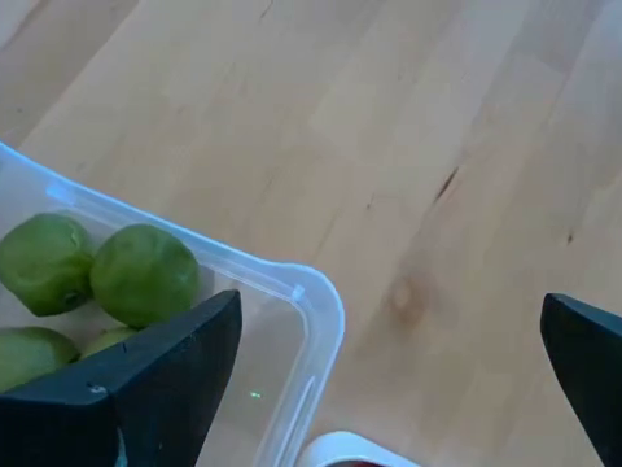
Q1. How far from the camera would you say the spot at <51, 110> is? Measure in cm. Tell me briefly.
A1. Maybe 26.4 cm.

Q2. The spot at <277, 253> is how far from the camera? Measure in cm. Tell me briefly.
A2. That's 25.2 cm.

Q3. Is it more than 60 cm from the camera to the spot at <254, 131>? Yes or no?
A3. No

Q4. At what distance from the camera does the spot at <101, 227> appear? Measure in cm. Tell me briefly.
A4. Looks like 25.1 cm.

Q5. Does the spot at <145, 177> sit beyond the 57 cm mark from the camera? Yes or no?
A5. No

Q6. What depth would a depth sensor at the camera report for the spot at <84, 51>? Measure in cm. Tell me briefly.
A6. That's 27.3 cm.

